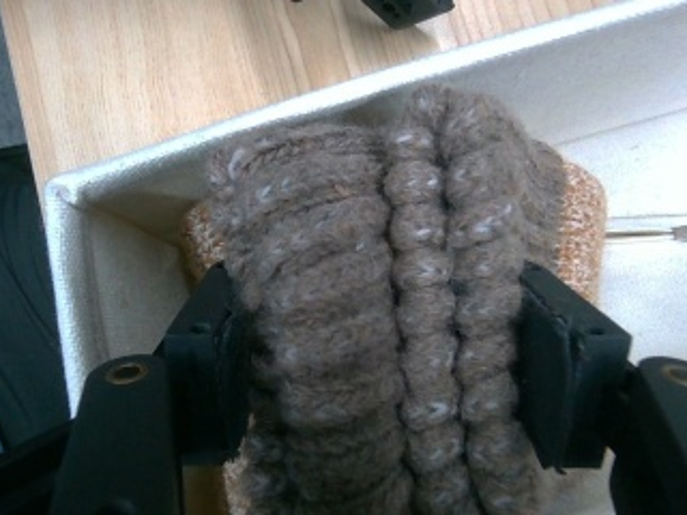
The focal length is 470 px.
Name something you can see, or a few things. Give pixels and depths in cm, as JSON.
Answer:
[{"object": "long white rectangular bin", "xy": [80, 280], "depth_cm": 8.7}]

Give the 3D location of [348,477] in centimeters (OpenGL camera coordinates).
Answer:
(0.1, -3.7, -7.8)

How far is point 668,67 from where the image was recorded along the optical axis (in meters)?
0.14

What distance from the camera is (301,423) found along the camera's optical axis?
3.00 inches

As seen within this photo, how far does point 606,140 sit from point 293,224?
0.16 meters

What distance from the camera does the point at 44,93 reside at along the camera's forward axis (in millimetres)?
186

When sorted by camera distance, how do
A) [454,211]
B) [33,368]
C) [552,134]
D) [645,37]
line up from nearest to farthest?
1. [454,211]
2. [645,37]
3. [552,134]
4. [33,368]

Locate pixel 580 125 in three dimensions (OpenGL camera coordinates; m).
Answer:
(0.085, 0.047, -0.168)

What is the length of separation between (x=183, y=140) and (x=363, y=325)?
0.158ft

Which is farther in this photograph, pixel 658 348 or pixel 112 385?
pixel 658 348

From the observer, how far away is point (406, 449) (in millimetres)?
83

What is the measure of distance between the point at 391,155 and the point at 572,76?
0.223 ft

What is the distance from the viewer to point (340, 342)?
76 millimetres

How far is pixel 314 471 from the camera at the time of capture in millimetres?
78

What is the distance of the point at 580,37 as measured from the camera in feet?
0.32

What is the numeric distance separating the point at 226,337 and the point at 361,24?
0.17m

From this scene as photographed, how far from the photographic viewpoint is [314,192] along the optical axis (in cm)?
7.7
